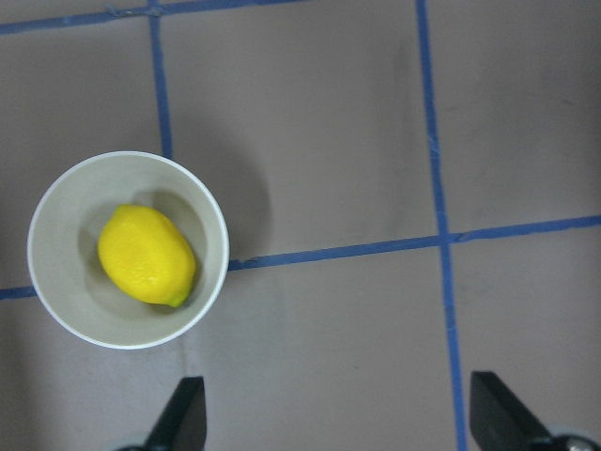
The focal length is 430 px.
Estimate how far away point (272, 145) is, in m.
0.400
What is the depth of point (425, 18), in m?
0.400
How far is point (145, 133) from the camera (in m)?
0.396
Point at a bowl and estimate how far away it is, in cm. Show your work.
Location: (57, 301)
Endpoints: (27, 250), (229, 250)
Apparent size = 229 − 27 = 202 px
Actual size ≈ 15.1 cm
Distance = focal length × actual size / apparent size = 430 × 15.1 / 202 = 32.1 cm
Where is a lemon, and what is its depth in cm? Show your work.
Location: (147, 256)
Endpoints: (103, 227), (192, 285)
Apparent size = √((192 − 103)² + (285 − 227)²) = 106 px
Actual size ≈ 8.5 cm
Distance = focal length × actual size / apparent size = 430 × 8.5 / 106 = 34.5 cm
